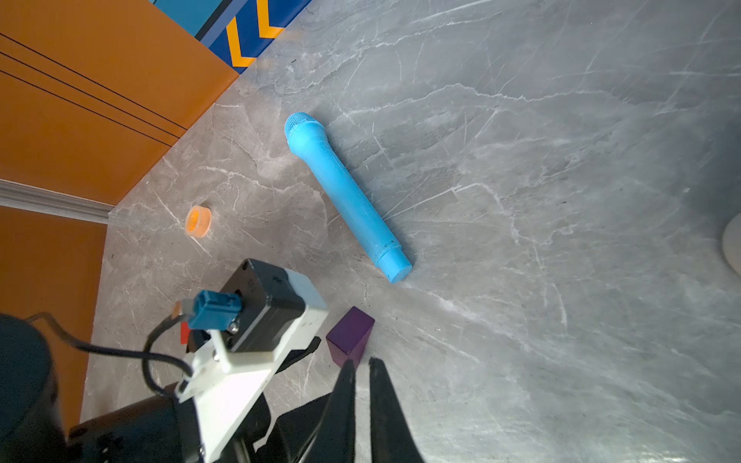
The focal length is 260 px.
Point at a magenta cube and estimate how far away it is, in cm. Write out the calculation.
Location: (348, 336)
Endpoints: (330, 330), (366, 343)
Size in pixels = sqrt((366 - 330)^2 + (343 - 330)^2) = 38 px
Actual size ≈ 3.6 cm
Depth = focal length * actual size / size in pixels = 260 * 3.6 / 38 = 24.6 cm
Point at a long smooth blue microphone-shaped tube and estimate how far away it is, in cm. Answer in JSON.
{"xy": [310, 147], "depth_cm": 30.2}
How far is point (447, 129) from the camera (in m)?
0.260
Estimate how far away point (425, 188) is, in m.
0.259
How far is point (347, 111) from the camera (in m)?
0.338
